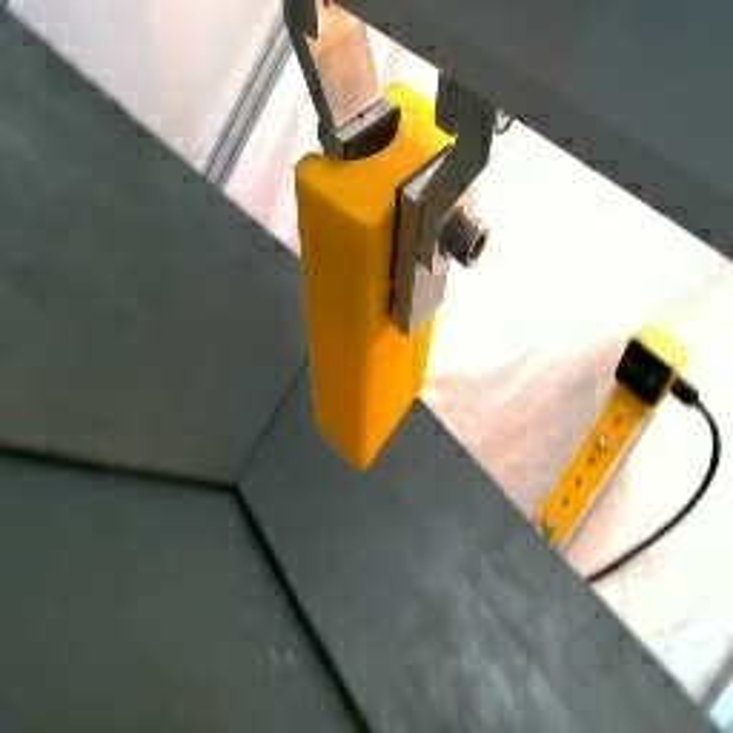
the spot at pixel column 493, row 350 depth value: 533 mm
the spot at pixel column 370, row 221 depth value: 119 mm
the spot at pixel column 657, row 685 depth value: 330 mm
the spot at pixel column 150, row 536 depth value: 306 mm
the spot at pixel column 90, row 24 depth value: 691 mm
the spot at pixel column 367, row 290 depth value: 131 mm
